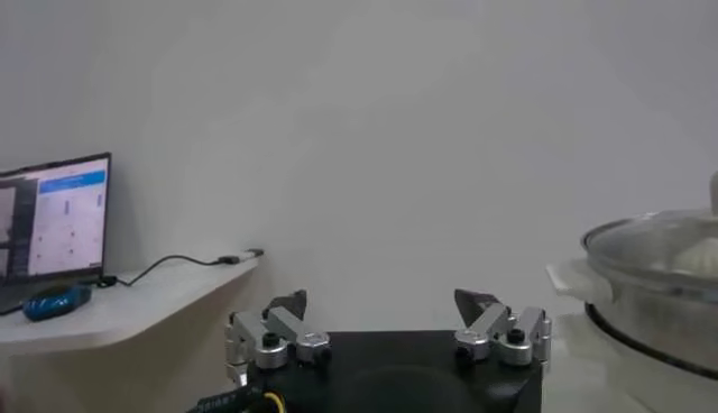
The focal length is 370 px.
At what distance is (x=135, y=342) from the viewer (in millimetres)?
793

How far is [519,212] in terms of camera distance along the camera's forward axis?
24.69 inches

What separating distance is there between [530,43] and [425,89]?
0.18 m

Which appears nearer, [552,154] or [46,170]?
[552,154]

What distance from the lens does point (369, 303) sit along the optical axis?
0.69 meters

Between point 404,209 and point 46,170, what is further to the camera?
point 46,170

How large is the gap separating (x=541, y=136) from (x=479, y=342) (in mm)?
549

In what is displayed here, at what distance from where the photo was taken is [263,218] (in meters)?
0.72

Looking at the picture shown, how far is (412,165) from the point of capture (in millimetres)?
652

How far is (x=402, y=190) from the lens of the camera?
660 mm

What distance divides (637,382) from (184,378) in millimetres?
799

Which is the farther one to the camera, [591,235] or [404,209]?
[404,209]

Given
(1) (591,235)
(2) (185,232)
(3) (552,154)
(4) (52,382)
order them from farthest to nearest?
(4) (52,382), (2) (185,232), (3) (552,154), (1) (591,235)

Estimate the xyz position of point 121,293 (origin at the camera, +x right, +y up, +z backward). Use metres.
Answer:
(-0.352, -0.120, -0.545)

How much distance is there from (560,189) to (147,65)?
31.66 inches

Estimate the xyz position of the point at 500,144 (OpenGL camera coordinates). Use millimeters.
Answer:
(238, 115, -620)

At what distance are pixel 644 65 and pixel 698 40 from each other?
7.5 centimetres

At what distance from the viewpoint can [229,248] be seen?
0.73 meters

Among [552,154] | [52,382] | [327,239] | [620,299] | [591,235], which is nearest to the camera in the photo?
[620,299]

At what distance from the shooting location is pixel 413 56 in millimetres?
633

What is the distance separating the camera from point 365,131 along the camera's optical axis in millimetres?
662

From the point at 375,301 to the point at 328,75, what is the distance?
1.381ft

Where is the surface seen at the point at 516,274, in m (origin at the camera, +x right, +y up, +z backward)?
(0.273, -0.107, -0.640)
